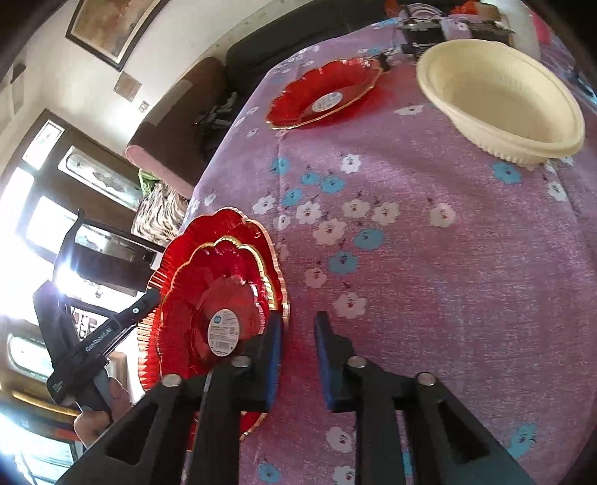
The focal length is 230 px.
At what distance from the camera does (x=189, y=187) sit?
1.19 meters

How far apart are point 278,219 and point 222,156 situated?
0.666 feet

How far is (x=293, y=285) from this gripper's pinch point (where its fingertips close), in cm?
4.6

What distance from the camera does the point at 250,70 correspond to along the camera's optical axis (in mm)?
1091

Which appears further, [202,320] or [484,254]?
[202,320]

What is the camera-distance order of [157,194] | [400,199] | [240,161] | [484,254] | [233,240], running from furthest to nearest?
1. [157,194]
2. [240,161]
3. [233,240]
4. [400,199]
5. [484,254]

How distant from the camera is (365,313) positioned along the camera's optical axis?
134 millimetres

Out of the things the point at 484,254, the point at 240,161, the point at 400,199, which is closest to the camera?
the point at 484,254

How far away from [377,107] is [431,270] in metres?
0.18

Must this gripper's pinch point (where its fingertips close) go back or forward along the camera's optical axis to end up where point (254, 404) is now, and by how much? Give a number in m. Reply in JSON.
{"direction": "back", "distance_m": 0.065}

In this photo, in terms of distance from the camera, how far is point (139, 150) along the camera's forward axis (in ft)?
2.93

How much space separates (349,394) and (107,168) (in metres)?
3.48

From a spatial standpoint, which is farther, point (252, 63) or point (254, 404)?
point (252, 63)

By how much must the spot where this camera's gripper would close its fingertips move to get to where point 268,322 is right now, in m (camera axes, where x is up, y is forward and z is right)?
(0.004, -0.018, -0.014)

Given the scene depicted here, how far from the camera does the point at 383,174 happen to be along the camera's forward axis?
16.1 centimetres

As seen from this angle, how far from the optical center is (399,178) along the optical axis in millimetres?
151

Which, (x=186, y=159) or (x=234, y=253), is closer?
(x=234, y=253)

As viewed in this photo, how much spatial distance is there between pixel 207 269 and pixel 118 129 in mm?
3077

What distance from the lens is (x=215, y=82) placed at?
1148 millimetres

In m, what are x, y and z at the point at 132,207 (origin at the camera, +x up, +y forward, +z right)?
(0.698, 2.533, -2.239)

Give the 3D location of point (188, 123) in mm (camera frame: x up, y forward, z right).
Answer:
(771, 1048, -605)

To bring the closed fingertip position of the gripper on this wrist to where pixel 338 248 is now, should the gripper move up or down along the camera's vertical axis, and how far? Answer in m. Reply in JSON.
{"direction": "up", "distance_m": 0.043}

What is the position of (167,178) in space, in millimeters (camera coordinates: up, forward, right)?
(457, 1115, -727)

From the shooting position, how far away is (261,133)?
294mm

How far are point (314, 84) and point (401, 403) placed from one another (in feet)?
1.17

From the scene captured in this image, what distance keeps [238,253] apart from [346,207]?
0.09 m

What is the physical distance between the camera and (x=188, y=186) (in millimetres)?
1187
